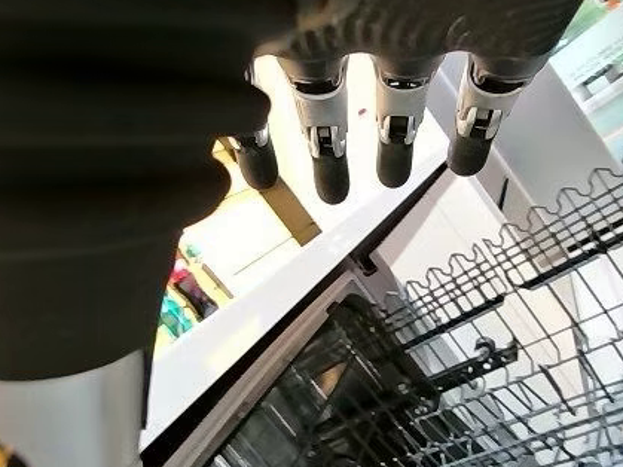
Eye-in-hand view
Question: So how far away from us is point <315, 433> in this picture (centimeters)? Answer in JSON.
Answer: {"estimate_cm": 47.5}

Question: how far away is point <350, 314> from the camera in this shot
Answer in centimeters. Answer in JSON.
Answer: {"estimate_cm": 61.0}

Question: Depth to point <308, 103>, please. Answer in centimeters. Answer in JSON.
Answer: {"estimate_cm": 15.9}

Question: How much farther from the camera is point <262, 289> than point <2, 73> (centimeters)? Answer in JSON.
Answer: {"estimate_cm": 39.2}

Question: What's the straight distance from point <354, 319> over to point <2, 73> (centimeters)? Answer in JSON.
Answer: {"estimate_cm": 58.3}

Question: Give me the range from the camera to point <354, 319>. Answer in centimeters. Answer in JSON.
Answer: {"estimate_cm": 61.1}

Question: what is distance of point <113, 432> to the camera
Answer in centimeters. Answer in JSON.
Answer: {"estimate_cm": 7.2}

